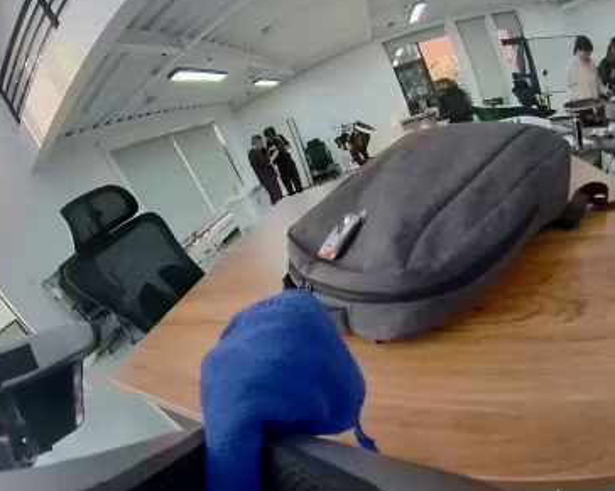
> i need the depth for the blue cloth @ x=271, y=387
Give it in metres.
0.087 metres.
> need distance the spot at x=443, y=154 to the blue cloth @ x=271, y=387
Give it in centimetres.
Straight line: 35.3 centimetres.
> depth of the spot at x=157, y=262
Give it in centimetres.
Depth: 92.6 centimetres.
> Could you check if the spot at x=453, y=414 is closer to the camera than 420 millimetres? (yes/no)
yes
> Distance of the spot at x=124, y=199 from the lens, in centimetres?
It's roughly 87.9 centimetres from the lens.
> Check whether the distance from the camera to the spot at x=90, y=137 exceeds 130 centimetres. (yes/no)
yes
